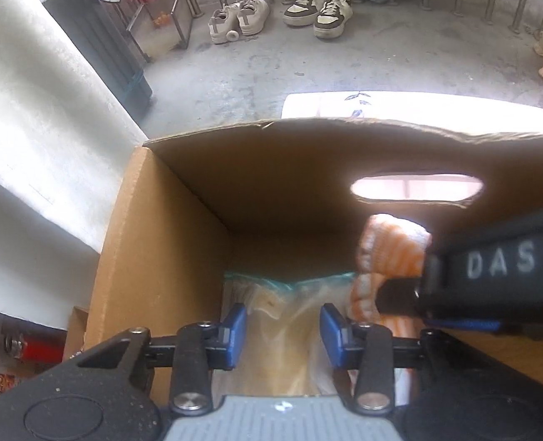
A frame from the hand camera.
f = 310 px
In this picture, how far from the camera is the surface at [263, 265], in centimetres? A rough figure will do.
23 centimetres

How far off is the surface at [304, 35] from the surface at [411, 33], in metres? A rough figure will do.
0.38 metres

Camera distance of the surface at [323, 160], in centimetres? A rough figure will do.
15 centimetres

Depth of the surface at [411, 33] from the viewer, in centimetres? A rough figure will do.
88 centimetres

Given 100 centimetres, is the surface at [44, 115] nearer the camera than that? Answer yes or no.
yes

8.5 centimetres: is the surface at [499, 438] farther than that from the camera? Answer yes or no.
no

